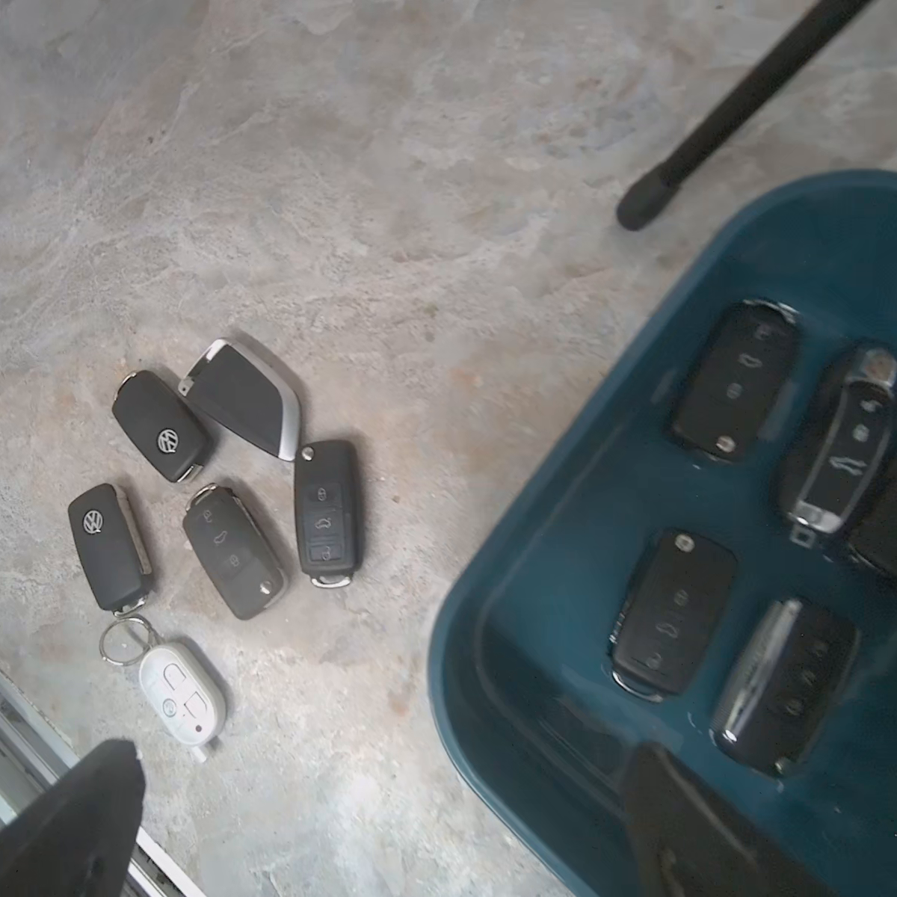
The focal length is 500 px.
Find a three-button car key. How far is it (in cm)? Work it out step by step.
Pixel: (679, 587)
Endpoints: (634, 694), (703, 536)
Apparent size = √((703 − 634)² + (694 − 536)²) = 172 px
Real size ≈ 7.0 cm
Depth = focal length × real size / apparent size = 500 × 7.0 / 172 = 20.3 cm
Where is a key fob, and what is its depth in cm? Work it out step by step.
Pixel: (230, 546)
Endpoints: (196, 494), (267, 606)
Apparent size = √((267 − 196)² + (606 − 494)²) = 133 px
Real size ≈ 6.9 cm
Depth = focal length × real size / apparent size = 500 × 6.9 / 133 = 25.9 cm
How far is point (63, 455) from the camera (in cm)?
31.5
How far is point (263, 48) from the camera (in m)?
0.320
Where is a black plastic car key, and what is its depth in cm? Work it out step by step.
Pixel: (734, 384)
Endpoints: (702, 450), (773, 305)
Apparent size = √((773 − 702)² + (450 − 305)²) = 161 px
Real size ≈ 6.8 cm
Depth = focal length × real size / apparent size = 500 × 6.8 / 161 = 21.1 cm
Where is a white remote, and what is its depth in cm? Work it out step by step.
Pixel: (176, 683)
Endpoints: (149, 652), (213, 737)
Apparent size = √((213 − 149)² + (737 − 652)²) = 106 px
Real size ≈ 5.4 cm
Depth = focal length × real size / apparent size = 500 × 5.4 / 106 = 25.5 cm
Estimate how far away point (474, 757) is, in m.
0.184
